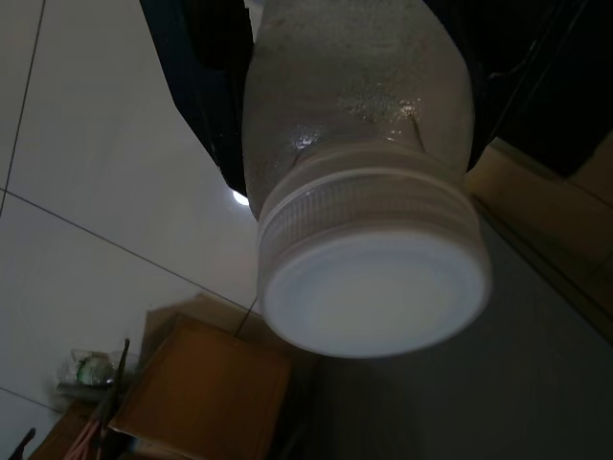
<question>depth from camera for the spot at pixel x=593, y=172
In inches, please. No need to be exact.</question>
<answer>approximately 39 in</answer>
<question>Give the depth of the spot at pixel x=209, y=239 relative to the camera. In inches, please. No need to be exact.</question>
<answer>approximately 33 in</answer>
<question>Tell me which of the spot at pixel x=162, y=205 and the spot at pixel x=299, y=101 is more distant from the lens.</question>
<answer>the spot at pixel x=162, y=205</answer>
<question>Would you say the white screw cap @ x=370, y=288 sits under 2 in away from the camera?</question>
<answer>no</answer>
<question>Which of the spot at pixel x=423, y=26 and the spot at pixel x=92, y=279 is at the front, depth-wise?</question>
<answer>the spot at pixel x=423, y=26</answer>
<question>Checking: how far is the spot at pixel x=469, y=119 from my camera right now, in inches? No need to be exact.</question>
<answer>approximately 3 in</answer>
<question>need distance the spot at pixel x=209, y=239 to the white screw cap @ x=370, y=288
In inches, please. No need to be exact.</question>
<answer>approximately 31 in</answer>
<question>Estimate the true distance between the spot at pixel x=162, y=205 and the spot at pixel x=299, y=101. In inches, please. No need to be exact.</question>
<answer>approximately 32 in</answer>
